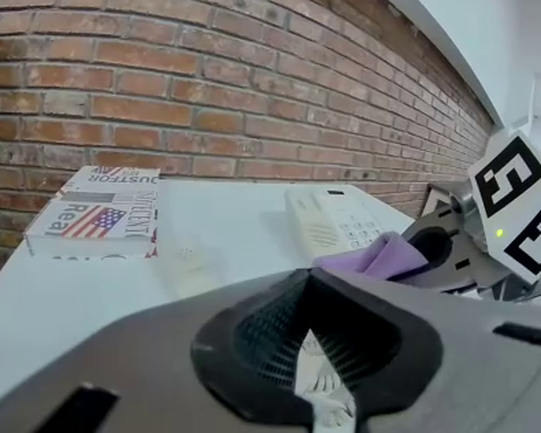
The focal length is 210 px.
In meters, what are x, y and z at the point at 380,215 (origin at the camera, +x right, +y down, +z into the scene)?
(0.285, 0.007, 0.500)

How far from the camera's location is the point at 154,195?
34.0cm

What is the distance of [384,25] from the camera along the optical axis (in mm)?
456

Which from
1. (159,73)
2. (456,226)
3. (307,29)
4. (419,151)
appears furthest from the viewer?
(419,151)

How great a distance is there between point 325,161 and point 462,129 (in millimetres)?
1277

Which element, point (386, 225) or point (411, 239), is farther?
point (386, 225)

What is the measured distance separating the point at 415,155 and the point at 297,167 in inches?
27.80

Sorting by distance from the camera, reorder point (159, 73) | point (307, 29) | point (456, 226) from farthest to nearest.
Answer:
point (307, 29) > point (159, 73) > point (456, 226)

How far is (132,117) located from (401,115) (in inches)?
37.23

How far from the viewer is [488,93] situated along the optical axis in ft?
2.42

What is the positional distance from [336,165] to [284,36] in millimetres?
443

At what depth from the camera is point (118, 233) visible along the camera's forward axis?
238 millimetres

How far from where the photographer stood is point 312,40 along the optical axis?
42.9 cm

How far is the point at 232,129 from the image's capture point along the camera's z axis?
49.0cm

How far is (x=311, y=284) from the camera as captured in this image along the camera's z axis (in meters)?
0.11

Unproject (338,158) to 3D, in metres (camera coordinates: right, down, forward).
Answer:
(0.236, -0.198, 0.666)

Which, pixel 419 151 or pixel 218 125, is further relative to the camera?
pixel 419 151

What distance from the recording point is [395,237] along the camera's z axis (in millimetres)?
171

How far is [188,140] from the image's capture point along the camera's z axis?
1.529 feet

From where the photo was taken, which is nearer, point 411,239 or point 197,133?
point 411,239

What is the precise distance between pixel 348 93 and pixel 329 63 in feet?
0.41

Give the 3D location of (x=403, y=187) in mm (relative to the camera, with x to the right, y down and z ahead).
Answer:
(681, -129, 925)

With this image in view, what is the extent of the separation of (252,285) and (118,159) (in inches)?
19.73
